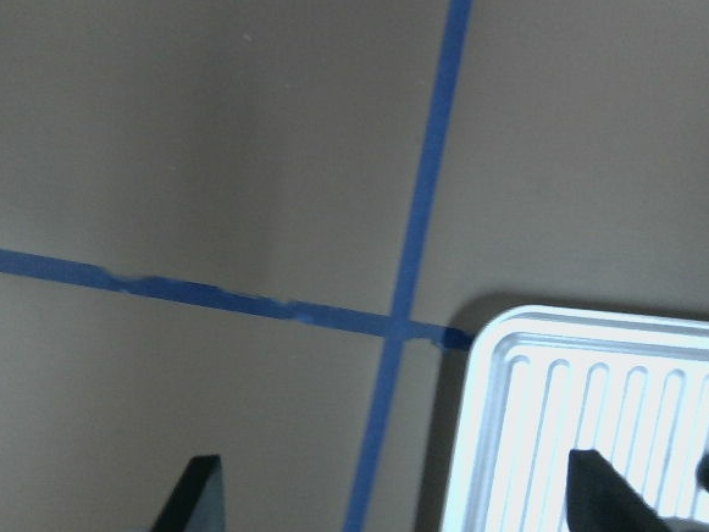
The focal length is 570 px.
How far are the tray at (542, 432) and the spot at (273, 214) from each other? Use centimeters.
Around 16.7 centimeters.
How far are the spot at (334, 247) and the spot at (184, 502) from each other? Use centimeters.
Around 15.5 centimeters.
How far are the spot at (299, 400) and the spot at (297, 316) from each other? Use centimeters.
Around 4.0 centimeters.
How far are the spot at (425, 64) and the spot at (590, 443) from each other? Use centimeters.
Around 20.0 centimeters.
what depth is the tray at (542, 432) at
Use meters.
The depth is 0.279 meters.
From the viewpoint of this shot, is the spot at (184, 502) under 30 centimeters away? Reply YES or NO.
YES
